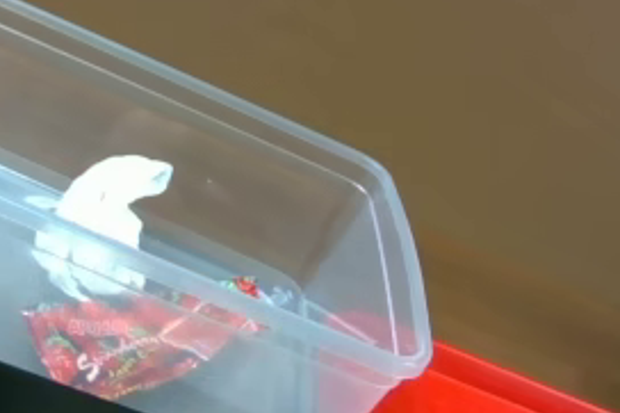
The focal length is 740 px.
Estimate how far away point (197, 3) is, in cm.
57.5
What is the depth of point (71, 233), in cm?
25.0
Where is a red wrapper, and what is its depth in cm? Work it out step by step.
Position in the image: (115, 350)
Endpoints: (40, 354), (229, 340)
Apparent span = sqrt((229 - 40)**2 + (354 - 340)**2) = 190 px
Physical span ~ 7.3 cm
Distance = focal length * physical span / apparent span = 740 * 7.3 / 190 = 28.4 cm
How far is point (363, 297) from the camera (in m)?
0.345
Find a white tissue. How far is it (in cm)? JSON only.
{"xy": [126, 179], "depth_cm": 38.0}
